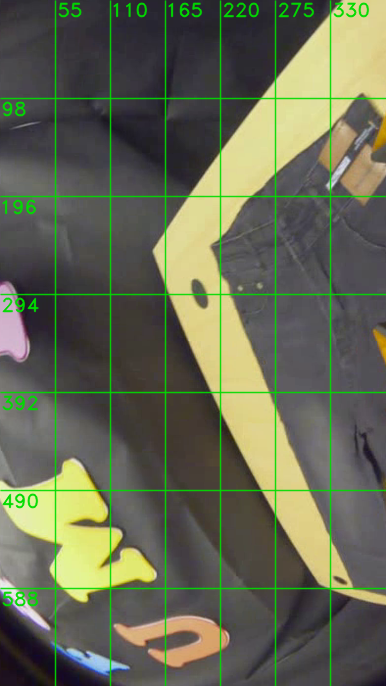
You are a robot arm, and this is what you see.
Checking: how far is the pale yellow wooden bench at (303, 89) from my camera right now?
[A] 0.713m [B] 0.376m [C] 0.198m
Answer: C
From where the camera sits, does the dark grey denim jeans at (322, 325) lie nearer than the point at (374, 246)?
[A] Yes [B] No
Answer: B
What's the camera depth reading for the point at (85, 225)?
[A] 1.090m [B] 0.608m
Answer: B
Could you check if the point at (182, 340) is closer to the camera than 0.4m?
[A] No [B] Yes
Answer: A
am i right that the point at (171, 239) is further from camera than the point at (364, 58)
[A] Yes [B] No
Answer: A
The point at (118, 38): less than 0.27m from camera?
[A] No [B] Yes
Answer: A
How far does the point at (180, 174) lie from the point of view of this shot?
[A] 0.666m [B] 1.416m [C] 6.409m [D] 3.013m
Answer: A
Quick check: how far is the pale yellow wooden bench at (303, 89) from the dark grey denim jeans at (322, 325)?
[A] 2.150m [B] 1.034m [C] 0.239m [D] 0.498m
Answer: C
